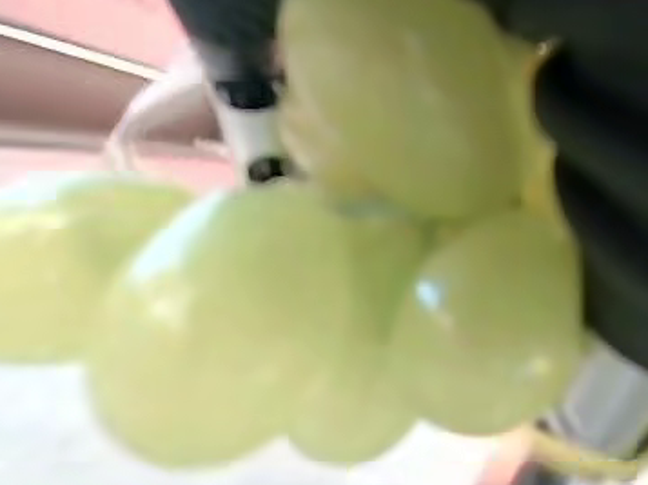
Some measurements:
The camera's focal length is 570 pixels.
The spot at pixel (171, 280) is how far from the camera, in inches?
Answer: Approximately 3.2 in.
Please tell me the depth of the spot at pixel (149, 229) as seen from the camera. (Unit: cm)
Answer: Approximately 10.1 cm.
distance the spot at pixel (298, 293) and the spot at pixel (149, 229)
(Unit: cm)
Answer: Approximately 3.3 cm.
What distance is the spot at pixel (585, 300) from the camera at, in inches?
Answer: Approximately 2.6 in.
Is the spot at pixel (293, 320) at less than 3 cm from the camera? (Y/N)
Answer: N.
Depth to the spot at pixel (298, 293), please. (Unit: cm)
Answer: Approximately 8.1 cm.
